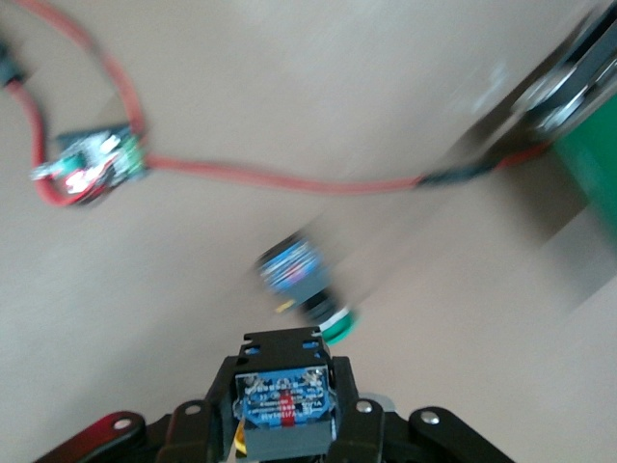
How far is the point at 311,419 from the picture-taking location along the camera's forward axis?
0.14m

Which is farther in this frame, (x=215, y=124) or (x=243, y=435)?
(x=215, y=124)

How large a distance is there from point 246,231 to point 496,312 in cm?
21.8

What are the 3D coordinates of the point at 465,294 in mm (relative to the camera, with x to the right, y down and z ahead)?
(126, 48, 305)

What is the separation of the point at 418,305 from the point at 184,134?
0.716 feet

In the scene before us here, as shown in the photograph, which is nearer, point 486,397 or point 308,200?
point 308,200

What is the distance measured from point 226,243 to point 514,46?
9.83 inches

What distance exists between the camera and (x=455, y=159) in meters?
0.28

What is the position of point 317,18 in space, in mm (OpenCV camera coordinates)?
(4, -142, 244)

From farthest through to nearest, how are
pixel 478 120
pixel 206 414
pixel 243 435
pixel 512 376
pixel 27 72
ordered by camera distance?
pixel 512 376 → pixel 478 120 → pixel 27 72 → pixel 243 435 → pixel 206 414

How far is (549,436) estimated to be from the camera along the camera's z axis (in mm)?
353

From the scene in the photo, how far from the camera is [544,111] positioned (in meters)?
0.21

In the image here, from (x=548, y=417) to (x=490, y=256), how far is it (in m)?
0.18

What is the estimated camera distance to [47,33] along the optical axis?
0.23m

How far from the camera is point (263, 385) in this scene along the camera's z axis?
0.438 ft

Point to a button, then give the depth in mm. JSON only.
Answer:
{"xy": [286, 407], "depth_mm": 134}

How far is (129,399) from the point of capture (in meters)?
0.29

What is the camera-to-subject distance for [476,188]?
28.5cm
